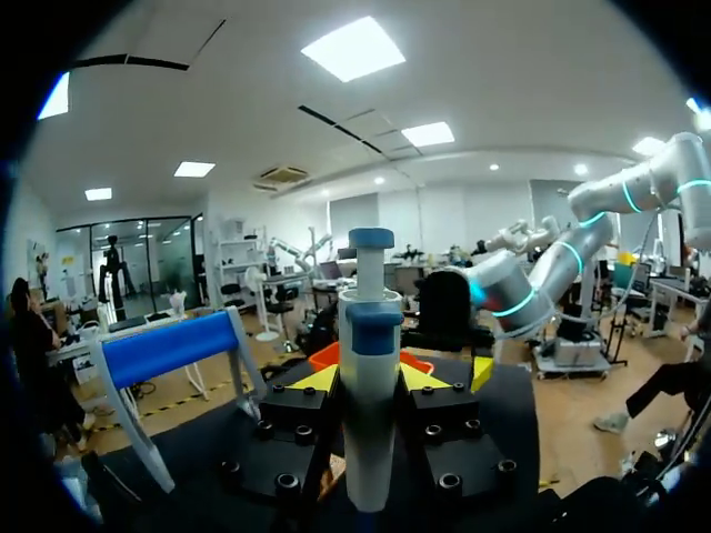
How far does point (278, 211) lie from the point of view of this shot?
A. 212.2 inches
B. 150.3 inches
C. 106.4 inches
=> A
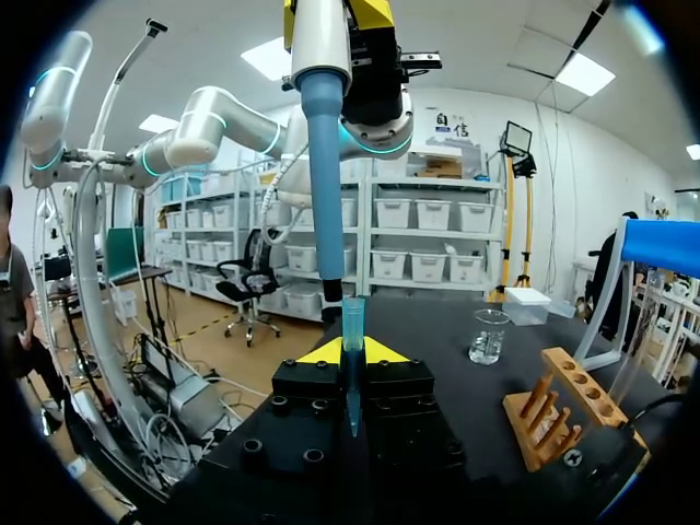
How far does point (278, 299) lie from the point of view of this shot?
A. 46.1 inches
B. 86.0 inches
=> B
